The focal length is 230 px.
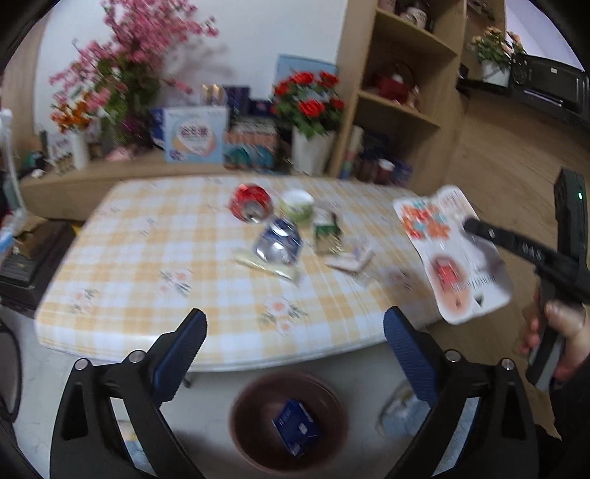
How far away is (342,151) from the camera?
796 millimetres

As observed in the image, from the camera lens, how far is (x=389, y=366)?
2.500 feet

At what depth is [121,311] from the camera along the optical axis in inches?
10.56

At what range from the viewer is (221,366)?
0.897 feet

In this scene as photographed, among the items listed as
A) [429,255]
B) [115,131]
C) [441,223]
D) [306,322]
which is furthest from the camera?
[115,131]

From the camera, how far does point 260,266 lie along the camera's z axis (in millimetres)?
399

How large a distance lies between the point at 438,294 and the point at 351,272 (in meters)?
0.261

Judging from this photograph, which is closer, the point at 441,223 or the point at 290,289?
the point at 441,223

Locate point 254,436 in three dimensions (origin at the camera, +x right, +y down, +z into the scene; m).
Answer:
(-0.111, 0.541, 0.465)

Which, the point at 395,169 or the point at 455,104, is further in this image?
the point at 395,169

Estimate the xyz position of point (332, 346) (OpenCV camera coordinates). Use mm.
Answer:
(58, 155, 318)

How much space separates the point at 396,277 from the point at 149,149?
48.65 inches

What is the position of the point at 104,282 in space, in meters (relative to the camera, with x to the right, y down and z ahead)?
(-0.337, 0.067, 0.297)

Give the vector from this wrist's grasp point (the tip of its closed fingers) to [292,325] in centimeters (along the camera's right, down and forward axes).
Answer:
(-0.1, 8.4, 19.1)

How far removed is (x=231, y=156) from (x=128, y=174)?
0.453 meters

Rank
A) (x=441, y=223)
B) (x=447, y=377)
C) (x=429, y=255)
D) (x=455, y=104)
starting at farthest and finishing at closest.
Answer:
(x=455, y=104)
(x=441, y=223)
(x=429, y=255)
(x=447, y=377)

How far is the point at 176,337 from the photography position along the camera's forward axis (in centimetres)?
7.9

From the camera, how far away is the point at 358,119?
3.290ft

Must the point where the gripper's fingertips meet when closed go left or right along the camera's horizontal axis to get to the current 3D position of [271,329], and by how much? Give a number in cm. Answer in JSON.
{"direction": "left", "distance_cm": 3.1}

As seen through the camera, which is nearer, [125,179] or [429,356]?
[429,356]

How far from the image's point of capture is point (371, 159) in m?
1.087

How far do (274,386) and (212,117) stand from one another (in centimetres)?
92.4

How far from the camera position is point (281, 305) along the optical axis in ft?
1.138

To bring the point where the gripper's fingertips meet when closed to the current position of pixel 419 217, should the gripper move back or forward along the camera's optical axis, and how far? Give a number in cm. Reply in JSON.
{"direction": "forward", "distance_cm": 10.7}

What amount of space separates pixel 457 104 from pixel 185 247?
44.54 inches

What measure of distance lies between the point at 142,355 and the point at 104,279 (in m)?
0.373

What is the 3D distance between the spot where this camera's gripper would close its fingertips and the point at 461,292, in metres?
0.166
